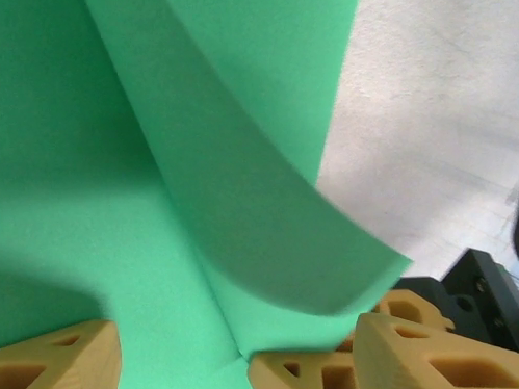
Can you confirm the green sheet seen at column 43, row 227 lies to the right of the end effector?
No.
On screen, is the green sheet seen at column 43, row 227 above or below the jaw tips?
Above.
